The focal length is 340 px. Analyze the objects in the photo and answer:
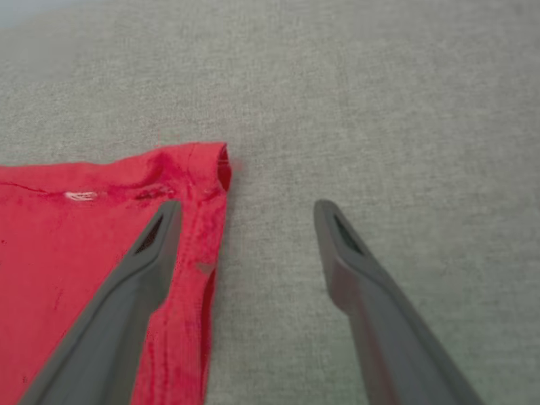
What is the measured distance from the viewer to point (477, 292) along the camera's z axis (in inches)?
4.70

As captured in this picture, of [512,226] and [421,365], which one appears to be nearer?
[421,365]

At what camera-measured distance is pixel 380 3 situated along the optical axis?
186 millimetres

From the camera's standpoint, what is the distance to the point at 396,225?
0.132 meters

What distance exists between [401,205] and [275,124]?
0.224ft

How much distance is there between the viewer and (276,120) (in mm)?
161

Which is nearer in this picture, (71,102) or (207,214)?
(207,214)

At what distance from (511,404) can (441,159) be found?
8.8 cm

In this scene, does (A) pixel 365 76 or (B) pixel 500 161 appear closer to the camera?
(B) pixel 500 161

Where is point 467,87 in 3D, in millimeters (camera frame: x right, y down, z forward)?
(89, -52, 153)

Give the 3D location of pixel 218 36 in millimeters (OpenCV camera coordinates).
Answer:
(-32, -103, 199)

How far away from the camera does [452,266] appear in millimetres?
124

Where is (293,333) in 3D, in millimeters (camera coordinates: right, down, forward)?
(8, 47, 122)

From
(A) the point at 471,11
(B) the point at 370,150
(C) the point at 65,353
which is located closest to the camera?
(C) the point at 65,353

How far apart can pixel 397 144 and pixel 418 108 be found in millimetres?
21

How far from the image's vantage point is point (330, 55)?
0.174 meters

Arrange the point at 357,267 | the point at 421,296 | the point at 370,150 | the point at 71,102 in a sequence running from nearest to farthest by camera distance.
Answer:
the point at 357,267 → the point at 421,296 → the point at 370,150 → the point at 71,102

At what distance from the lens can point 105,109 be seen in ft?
0.615

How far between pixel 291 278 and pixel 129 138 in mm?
115

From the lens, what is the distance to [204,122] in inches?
6.65

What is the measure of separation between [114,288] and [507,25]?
0.207 meters

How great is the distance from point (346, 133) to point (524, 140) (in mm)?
70

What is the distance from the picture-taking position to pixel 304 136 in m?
0.155
